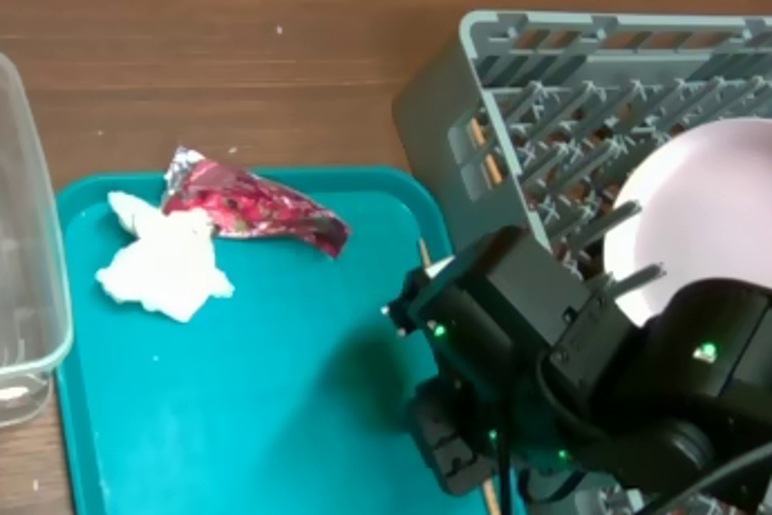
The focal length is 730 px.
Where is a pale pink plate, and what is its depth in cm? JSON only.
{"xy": [757, 216], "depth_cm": 53.7}
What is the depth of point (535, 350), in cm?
32.7
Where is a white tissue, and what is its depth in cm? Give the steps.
Position in the image: (164, 274)
Endpoints: (156, 309), (177, 210)
Apparent size = √((177 - 156)² + (309 - 210)²) = 101 px
True size ≈ 6.7 cm
Depth = focal length × true size / apparent size = 730 × 6.7 / 101 = 48.4 cm
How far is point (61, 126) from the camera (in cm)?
50.7
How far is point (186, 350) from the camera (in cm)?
48.9
